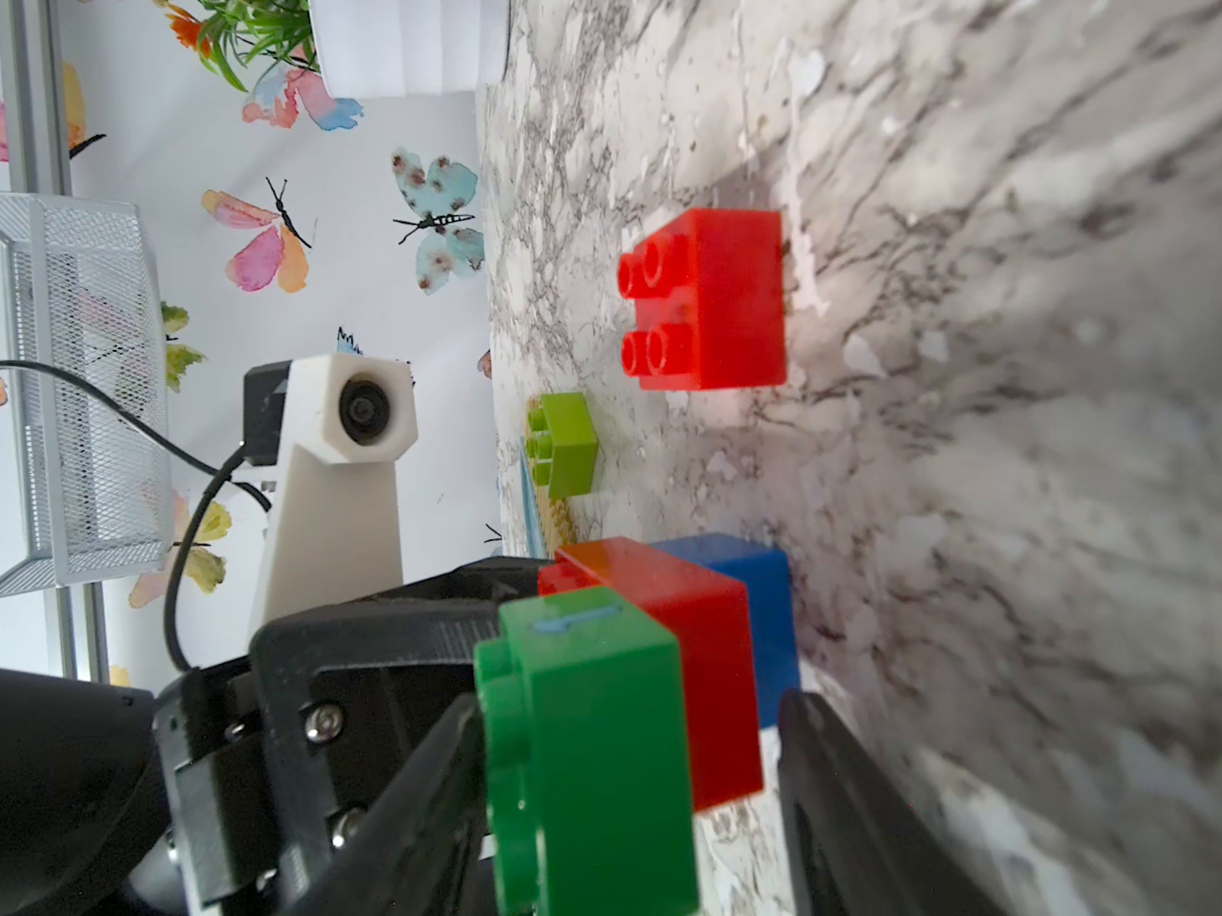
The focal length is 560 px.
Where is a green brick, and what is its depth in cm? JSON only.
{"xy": [580, 687], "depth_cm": 6.9}
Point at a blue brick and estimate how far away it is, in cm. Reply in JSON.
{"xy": [760, 565], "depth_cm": 11.3}
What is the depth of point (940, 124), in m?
0.075
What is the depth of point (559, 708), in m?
0.068
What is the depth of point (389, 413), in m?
0.178
